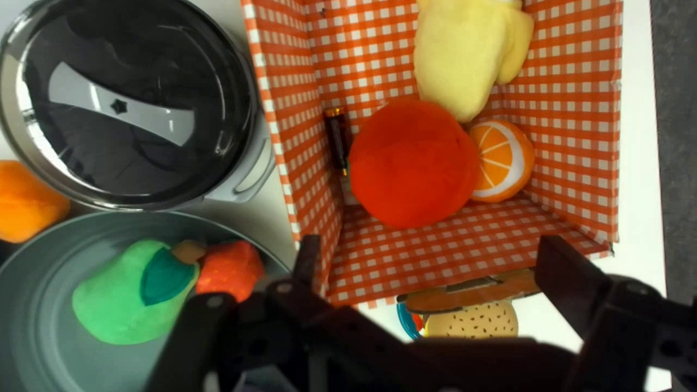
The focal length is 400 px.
Question: What's the distance to the yellow plush at pixel (463,54) from the camera position?
Answer: approximately 23.6 cm

Question: Which one is more distant from the lens: the spot at (132,27) or the checked basket at pixel (375,267)?
Answer: the checked basket at pixel (375,267)

Question: Give an estimate of the distance between the big red plush at pixel (411,164) and the checked basket at pixel (375,267).
Answer: approximately 7.0 cm

Question: What depth would a depth sensor at the camera report for the spot at (225,165)?
Answer: approximately 21.6 cm

